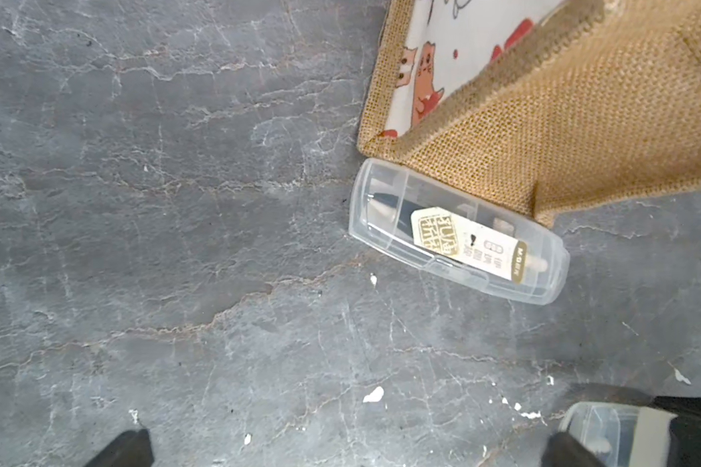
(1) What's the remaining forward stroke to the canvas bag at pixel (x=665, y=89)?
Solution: 4.5 in
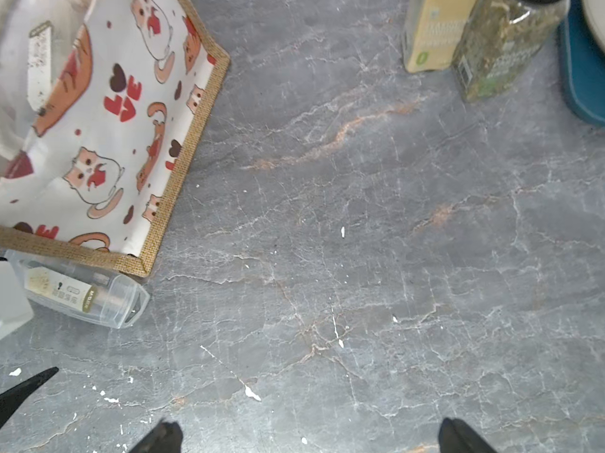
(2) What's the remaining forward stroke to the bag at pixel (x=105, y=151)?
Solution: 6.0 in
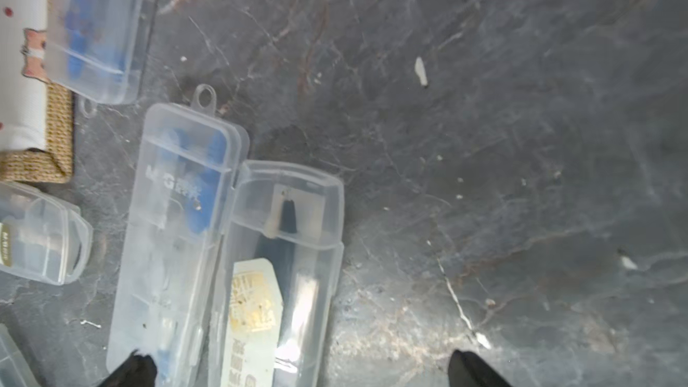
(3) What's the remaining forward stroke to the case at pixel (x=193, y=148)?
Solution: 2.5 in
